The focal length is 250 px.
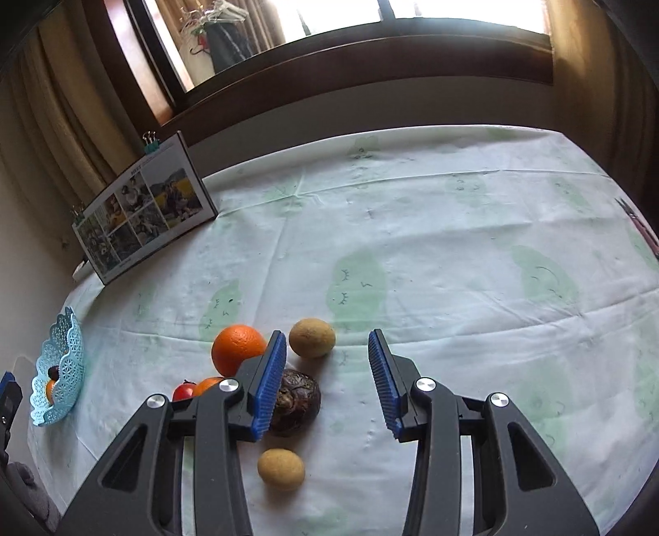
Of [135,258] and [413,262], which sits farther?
[135,258]

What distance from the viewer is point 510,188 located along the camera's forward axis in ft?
0.669

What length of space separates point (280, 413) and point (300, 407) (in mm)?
12

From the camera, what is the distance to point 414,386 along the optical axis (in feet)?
0.245

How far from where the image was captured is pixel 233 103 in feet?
1.768

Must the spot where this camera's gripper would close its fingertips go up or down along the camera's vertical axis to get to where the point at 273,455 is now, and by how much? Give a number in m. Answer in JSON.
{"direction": "down", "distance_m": 0.062}

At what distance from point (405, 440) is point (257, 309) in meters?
0.163

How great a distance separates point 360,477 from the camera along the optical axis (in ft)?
0.340

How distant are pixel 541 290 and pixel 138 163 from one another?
491mm

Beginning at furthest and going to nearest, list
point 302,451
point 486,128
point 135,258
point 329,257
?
point 135,258
point 486,128
point 329,257
point 302,451

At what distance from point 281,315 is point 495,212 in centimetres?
21.0

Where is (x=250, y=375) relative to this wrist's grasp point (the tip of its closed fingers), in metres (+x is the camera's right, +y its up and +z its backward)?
(-0.029, -0.001, 0.045)

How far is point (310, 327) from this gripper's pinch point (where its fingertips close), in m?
0.026

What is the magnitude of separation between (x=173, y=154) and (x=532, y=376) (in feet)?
1.468

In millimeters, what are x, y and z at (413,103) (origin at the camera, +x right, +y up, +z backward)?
(207, 403, -484)

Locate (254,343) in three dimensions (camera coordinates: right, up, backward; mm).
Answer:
(-46, -45, -151)

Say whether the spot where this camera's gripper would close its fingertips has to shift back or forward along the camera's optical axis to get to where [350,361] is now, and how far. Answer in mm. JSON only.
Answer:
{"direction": "forward", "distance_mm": 24}

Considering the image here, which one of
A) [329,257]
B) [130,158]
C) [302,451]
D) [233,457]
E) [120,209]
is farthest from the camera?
[130,158]

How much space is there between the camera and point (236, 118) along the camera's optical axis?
57.4 cm

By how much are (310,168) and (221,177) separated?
0.166 metres

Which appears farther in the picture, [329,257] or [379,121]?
[379,121]

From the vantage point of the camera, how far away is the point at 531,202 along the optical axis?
0.605ft

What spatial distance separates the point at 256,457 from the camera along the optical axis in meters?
0.124

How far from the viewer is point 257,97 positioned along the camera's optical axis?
1.726 feet

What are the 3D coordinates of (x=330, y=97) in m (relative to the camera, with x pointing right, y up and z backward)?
(0.009, 0.424, -0.509)

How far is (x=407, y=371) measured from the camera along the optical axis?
8.5 centimetres

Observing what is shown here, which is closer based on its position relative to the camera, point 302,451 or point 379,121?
point 302,451
